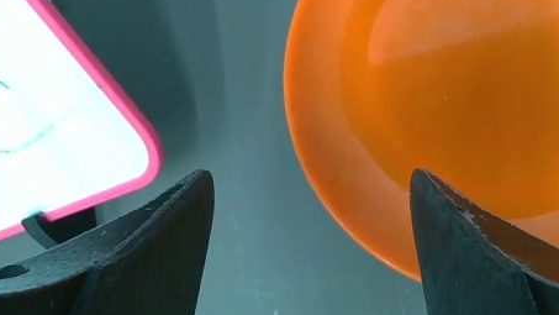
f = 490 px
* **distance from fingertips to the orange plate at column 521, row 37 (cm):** 9.1
